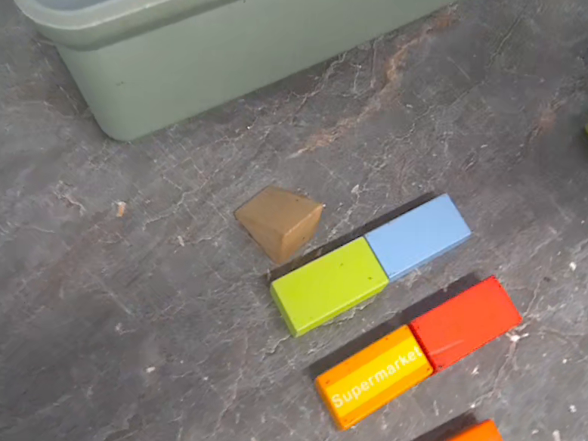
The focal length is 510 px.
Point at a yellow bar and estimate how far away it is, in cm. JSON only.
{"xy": [388, 367], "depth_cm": 26.9}
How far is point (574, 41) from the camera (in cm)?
38.8
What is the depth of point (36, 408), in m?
0.255
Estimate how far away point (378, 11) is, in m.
0.320
